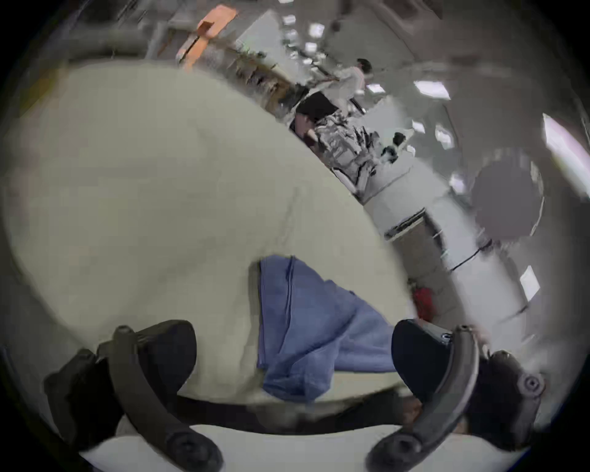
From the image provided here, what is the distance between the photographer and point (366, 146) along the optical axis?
2226 millimetres

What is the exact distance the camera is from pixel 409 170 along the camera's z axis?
3162 mm

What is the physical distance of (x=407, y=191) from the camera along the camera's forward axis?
297.9cm

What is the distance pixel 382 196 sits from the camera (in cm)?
336.3

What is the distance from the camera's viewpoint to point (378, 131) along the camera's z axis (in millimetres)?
4811

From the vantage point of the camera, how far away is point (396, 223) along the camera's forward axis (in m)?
2.834

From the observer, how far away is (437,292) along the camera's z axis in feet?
3.032

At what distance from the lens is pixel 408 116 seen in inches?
167.12

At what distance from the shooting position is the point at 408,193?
2.938m
